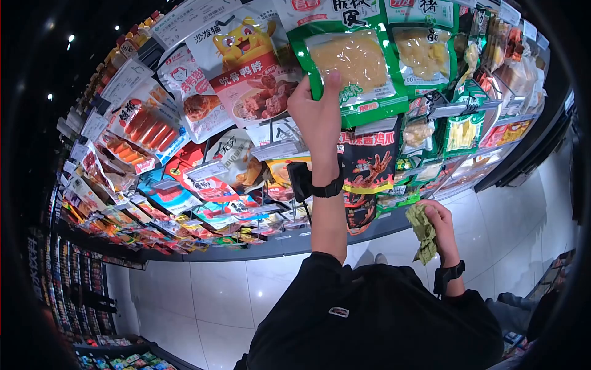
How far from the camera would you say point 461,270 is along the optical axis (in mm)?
292

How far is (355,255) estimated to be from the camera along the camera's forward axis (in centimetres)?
149.5

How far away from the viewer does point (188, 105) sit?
0.354 metres

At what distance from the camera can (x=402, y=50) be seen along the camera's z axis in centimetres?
25.3

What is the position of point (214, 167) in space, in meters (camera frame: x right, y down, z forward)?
(-0.177, -0.020, 0.365)

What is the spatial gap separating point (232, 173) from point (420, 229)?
53.2 centimetres

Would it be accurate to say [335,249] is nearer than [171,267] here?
Yes

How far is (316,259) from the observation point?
0.355 metres

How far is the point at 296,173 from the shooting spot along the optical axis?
0.322 metres

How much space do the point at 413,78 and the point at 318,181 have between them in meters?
0.277

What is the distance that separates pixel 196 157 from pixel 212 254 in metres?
1.613

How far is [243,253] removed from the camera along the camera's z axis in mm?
1642

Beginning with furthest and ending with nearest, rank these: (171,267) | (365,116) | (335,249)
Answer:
(171,267)
(335,249)
(365,116)

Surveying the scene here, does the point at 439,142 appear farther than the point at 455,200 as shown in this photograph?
No

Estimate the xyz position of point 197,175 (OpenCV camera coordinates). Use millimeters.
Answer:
(-229, -6, 380)

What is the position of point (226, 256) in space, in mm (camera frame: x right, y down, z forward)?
(-746, 808, 1712)

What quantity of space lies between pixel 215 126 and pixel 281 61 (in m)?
0.227

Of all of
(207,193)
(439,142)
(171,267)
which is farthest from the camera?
(171,267)

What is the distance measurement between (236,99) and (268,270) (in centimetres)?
166.1

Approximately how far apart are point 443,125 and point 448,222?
0.318 metres

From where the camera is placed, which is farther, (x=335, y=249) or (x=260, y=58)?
(x=335, y=249)

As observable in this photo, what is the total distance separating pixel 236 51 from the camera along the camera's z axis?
25.8 cm

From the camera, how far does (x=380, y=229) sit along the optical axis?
1392mm
